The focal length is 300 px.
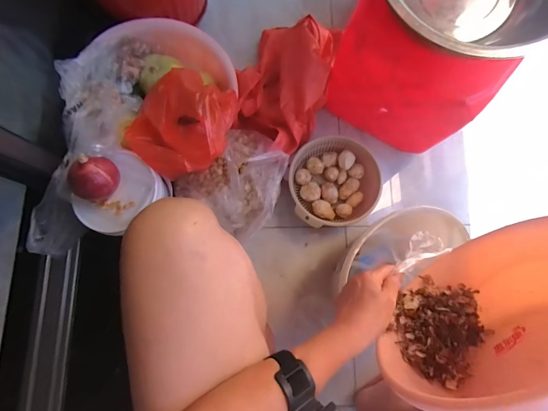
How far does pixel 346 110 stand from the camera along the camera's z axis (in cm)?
72.9

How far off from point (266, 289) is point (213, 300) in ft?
1.334

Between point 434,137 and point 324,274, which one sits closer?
point 434,137

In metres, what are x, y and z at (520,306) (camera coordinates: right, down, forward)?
(0.385, 0.158, 0.465)

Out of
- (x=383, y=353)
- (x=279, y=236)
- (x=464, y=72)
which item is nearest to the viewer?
(x=383, y=353)

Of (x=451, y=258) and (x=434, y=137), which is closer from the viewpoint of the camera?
(x=451, y=258)

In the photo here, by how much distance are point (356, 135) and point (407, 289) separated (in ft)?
1.420

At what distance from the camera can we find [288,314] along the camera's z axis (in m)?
0.717

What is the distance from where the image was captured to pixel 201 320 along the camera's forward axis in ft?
1.024

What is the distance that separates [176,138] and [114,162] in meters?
0.123

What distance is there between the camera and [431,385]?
41.3 centimetres

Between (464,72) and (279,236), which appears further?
(279,236)

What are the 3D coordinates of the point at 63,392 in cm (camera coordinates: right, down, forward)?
(-46.6, 41.3, 65.8)

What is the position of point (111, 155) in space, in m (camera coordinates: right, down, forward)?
(-0.297, -0.092, 0.544)

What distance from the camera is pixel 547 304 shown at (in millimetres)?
445

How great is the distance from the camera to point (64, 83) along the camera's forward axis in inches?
24.98

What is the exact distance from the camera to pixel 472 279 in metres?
0.507

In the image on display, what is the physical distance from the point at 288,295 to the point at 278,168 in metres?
0.307

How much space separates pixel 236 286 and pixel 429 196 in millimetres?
658

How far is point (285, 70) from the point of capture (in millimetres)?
651

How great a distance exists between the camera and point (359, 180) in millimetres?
734

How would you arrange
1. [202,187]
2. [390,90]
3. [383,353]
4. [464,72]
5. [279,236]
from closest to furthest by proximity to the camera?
[383,353], [464,72], [390,90], [202,187], [279,236]

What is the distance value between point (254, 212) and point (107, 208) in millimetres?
290
